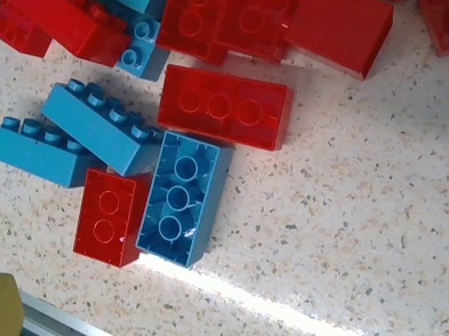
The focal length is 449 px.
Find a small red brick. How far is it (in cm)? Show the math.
Pixel: (113, 216)
Opposite edges: (104, 262), (118, 176)
Size in the image = √((118 - 104)² + (262 - 176)²) = 87 px
True size ≈ 4.8 cm
Distance = focal length × true size / size in the image = 449 × 4.8 / 87 = 24.8 cm
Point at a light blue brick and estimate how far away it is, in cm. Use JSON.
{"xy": [180, 198], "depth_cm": 23.3}
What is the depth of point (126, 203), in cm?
23.9
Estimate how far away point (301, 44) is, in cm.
20.0
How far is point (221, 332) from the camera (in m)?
0.242
